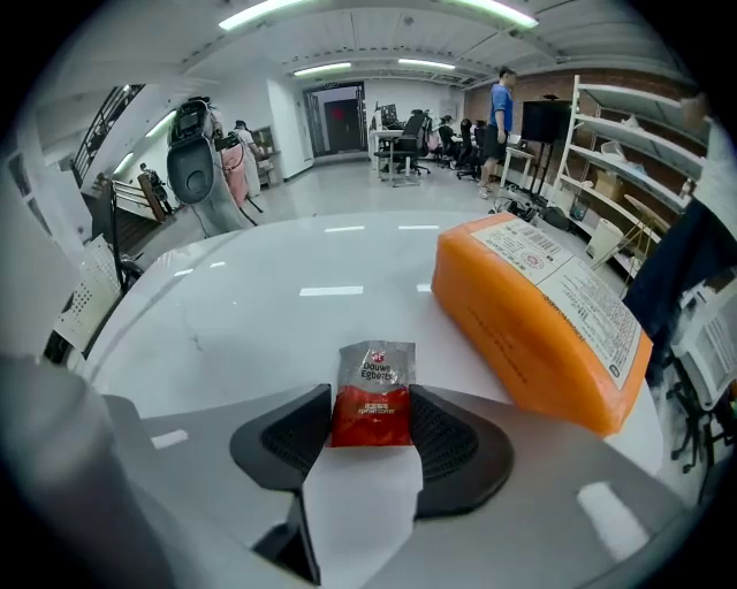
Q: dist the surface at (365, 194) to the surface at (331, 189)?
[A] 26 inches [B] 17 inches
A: A
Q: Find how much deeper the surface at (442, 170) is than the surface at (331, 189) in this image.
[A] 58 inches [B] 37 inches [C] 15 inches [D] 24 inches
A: B
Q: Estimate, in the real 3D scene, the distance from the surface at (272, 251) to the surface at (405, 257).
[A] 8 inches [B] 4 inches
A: A
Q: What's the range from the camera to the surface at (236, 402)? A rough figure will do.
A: 4 inches
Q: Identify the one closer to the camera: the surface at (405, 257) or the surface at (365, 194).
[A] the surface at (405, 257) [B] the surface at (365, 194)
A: A
